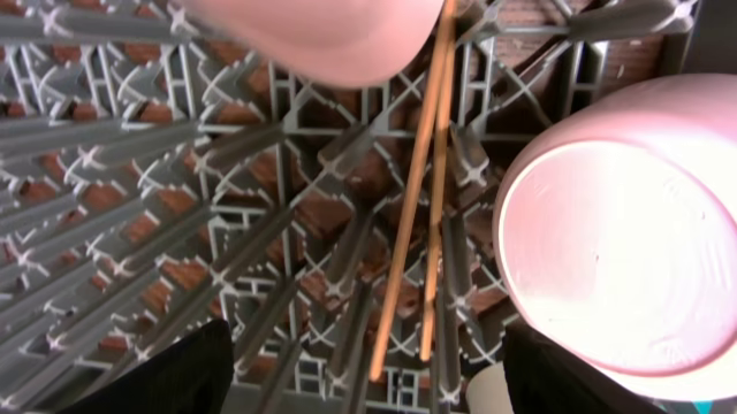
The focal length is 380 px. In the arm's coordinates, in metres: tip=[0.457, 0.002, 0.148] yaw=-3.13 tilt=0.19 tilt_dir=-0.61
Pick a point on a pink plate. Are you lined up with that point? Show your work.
Pink plate: pixel (311, 28)
Spot straight below the gripper: (401, 197)
Error right in the image ≈ -0.017 m
Error up in the image ≈ 0.074 m
Image right, in the arm's axes = (cos(yaw), sin(yaw)) = (cos(-3.13), sin(-3.13)) = (-1.000, -0.012)
Image up, in the arm's axes = (-sin(yaw), cos(yaw)) = (0.012, -1.000)
Move = error right * image right + error up * image up = -0.017 * (-1.000, -0.012) + 0.074 * (0.012, -1.000) = (0.018, -0.074) m
Goal = tip + move = (0.457, 0.002) + (0.018, -0.074) = (0.475, -0.072) m
Length of the move = sqrt(0.018^2 + (-0.074)^2) = 0.076 m
Lined up (within 0.02 m)? 0.076 >= 0.02, so no
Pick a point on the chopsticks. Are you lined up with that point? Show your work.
Chopsticks: pixel (410, 219)
Spot straight below the gripper: (401, 197)
Error right in the image ≈ 0.006 m
Error up in the image ≈ -0.012 m
Image right, in the arm's axes = (cos(yaw), sin(yaw)) = (cos(-3.13), sin(-3.13)) = (-1.000, -0.012)
Image up, in the arm's axes = (-sin(yaw), cos(yaw)) = (0.012, -1.000)
Move = error right * image right + error up * image up = 0.006 * (-1.000, -0.012) + (-0.012) * (0.012, -1.000) = (-0.006, 0.012) m
Goal = tip + move = (0.457, 0.002) + (-0.006, 0.012) = (0.451, 0.014) m
Length of the move = sqrt((-0.006)^2 + 0.012^2) = 0.013 m
Lined up (within 0.02 m)? 0.013 < 0.02, so yes
